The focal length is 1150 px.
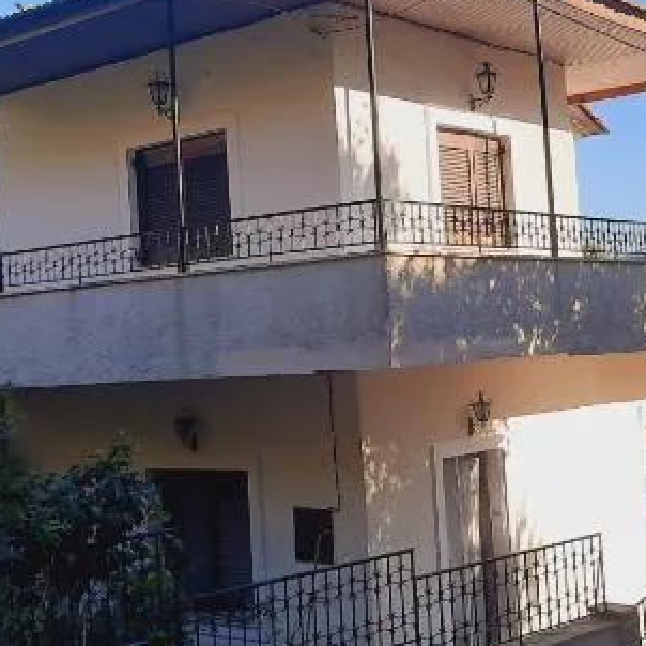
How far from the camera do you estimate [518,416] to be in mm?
12287

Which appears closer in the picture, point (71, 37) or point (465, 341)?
point (465, 341)

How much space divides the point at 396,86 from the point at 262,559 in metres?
5.03

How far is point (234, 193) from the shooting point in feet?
39.8

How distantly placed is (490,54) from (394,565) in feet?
20.1

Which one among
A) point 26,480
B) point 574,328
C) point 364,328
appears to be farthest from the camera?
point 574,328

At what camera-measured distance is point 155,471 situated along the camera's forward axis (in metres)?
12.4

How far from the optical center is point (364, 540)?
411 inches

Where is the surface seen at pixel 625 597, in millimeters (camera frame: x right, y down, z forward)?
(3489, 3160, 13445)

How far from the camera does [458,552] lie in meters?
11.6

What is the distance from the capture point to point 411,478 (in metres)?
10.9

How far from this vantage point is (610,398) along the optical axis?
13.7 metres

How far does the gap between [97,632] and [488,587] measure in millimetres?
4641

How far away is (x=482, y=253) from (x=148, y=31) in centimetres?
448

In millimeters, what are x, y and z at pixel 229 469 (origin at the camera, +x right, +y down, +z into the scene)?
(-944, 1478, 11705)

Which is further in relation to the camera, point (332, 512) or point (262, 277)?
point (332, 512)

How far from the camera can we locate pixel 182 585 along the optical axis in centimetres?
713

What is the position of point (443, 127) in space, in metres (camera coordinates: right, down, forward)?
(1.34, -2.17, 12.62)

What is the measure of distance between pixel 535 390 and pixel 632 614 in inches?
142

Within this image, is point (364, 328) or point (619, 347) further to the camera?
point (619, 347)

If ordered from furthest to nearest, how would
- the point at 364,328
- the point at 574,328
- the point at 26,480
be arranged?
the point at 574,328 → the point at 364,328 → the point at 26,480

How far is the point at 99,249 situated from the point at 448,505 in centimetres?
491

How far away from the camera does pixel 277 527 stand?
1127cm
